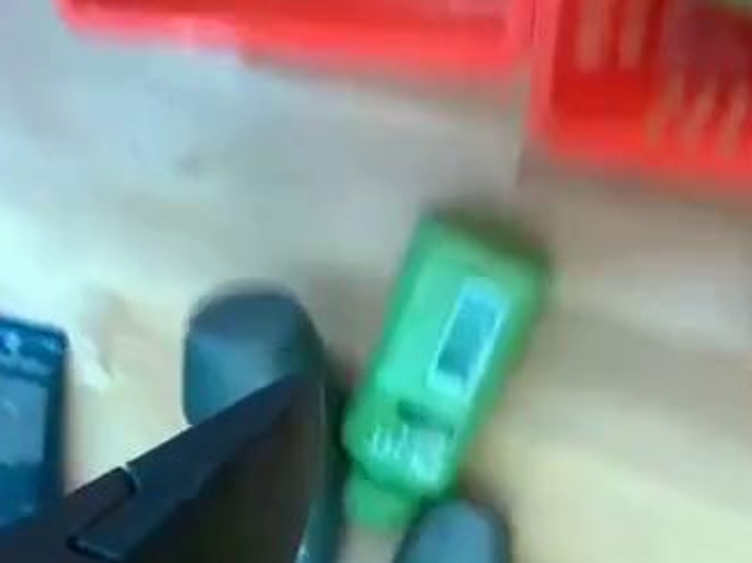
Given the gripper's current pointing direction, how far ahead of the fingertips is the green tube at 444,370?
0.086 m
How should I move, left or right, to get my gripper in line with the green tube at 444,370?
left
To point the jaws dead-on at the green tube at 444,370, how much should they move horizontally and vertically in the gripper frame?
0.023 m left, 0.038 m down
